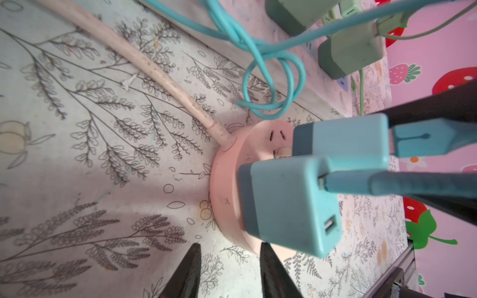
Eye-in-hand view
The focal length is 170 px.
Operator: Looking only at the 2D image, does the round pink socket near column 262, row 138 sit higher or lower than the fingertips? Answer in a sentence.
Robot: The round pink socket near column 262, row 138 is higher in the 2D image.
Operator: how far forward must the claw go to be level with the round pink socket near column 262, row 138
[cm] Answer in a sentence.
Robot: The fingertips would draw even with the round pink socket near column 262, row 138 after a forward move of 5.0cm.
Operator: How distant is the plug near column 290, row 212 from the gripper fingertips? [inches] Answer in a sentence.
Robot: Distance from the claw tips to the plug near column 290, row 212 is estimated at 1.8in.
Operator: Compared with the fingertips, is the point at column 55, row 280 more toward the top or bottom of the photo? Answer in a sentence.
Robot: The point at column 55, row 280 is closer to the bottom edge than the fingertips.
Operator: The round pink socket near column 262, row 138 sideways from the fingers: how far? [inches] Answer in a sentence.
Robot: The horizontal offset in the image from the tool tip to the round pink socket near column 262, row 138 is 0.9in to the right.
